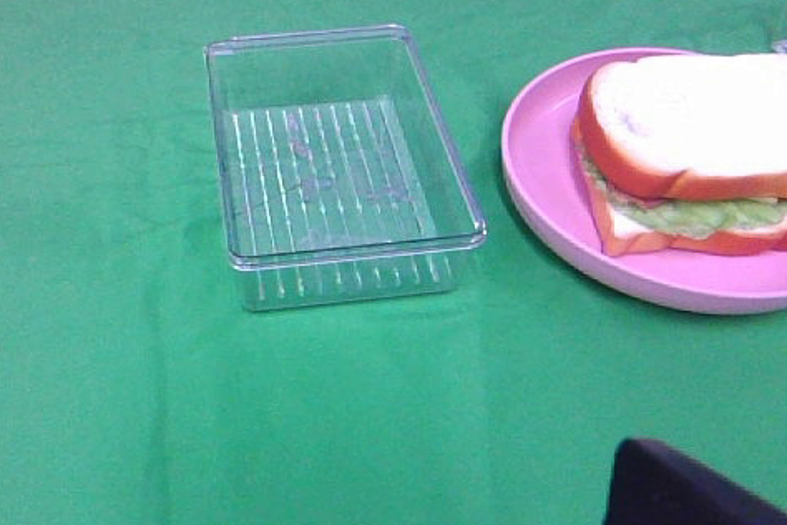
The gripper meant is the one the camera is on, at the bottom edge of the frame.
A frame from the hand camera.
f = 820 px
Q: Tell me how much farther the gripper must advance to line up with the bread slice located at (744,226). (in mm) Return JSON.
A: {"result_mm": 328}
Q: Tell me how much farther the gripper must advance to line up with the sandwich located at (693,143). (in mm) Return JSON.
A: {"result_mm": 342}
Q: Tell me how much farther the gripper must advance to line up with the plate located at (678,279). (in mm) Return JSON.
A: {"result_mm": 318}
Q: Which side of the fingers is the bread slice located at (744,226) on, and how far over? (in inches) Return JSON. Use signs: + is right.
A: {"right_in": 10}
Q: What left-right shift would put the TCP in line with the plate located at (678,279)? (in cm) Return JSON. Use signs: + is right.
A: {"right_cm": 22}
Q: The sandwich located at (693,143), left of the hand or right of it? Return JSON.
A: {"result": "right"}
